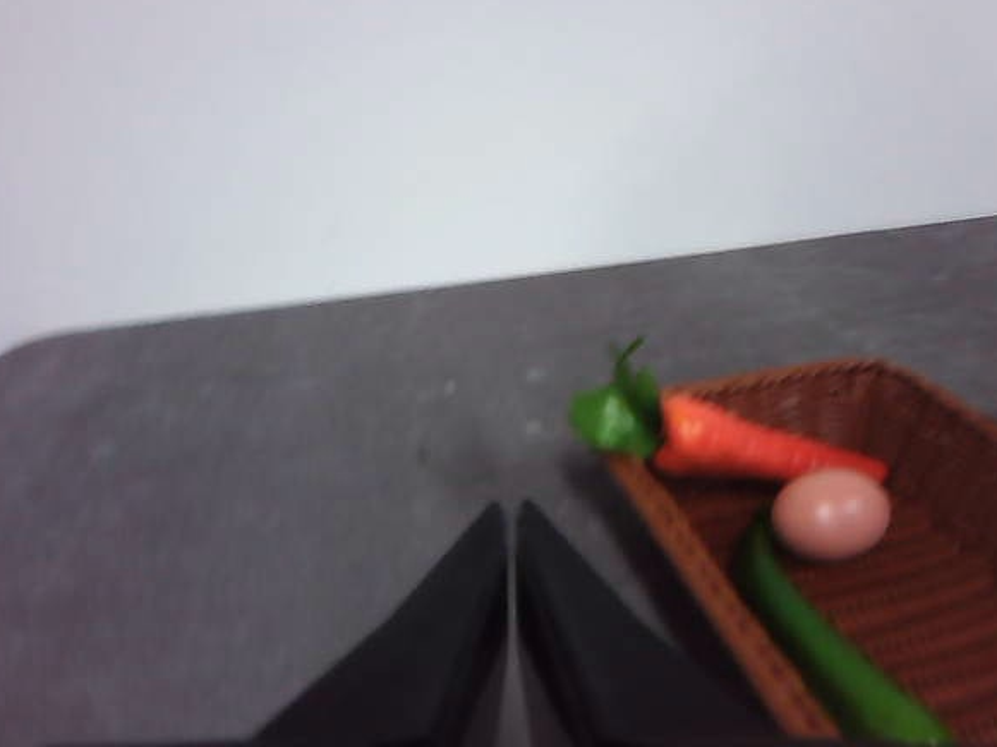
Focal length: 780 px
Question: Leave the leftmost of the two items and take the other. Which one gets taken, the green pepper near x=864, y=699 or the carrot? Answer in JSON.
Answer: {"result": "the green pepper"}

Question: Which side of the carrot, left or right from the camera's view, is farther from the green pepper near x=864, y=699 for a hand to reach in? Answer in JSON.
Answer: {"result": "left"}

